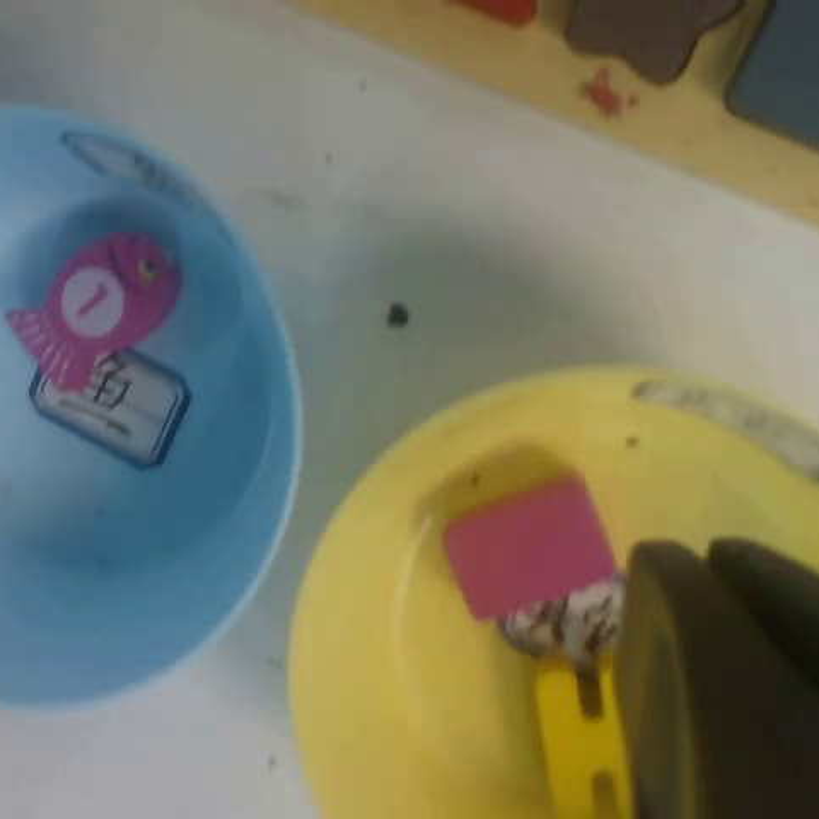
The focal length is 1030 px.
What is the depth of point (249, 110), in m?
0.244
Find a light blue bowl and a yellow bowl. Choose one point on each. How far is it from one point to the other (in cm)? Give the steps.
Light blue bowl: at (24, 410), depth ≈ 25.9 cm
Yellow bowl: at (383, 683), depth ≈ 24.0 cm
Offset in the image plane ≈ 10.9 cm
Depth offset = 25.9 - 24.0 = 1.9 cm
Total distance = √(offset in the image plane² + depth offset²) = √(10.9² + 1.9²) = 11.1 cm
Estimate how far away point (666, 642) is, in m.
0.099
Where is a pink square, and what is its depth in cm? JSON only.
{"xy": [529, 543], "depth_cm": 22.9}
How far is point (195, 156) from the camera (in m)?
0.247
